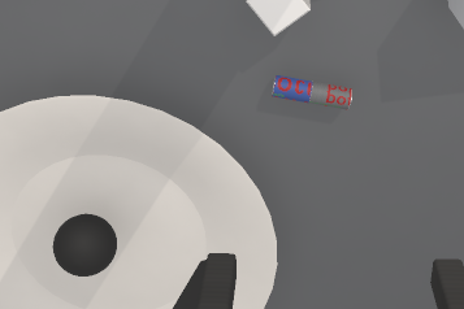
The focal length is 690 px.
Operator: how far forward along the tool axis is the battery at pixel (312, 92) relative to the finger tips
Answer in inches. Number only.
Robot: 11.2
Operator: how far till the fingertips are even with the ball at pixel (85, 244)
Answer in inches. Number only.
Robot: 10.1
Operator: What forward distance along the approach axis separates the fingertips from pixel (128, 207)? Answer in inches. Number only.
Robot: 11.6
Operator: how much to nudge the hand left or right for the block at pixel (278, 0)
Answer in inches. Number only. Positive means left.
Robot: 0.7
